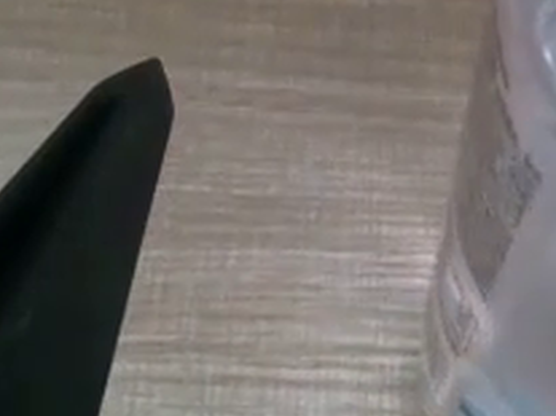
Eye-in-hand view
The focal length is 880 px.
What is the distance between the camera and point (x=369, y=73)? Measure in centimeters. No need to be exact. Around 24 centimeters.
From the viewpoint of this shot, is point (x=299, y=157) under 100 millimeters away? nope
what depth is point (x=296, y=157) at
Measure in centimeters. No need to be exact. It's roughly 23 centimeters from the lens.
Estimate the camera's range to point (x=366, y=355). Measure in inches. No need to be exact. Roughly 8 inches.
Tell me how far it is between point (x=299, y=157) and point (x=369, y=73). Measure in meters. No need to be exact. It's about 0.03 meters.
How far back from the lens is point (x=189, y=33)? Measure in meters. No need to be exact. 0.25 meters.
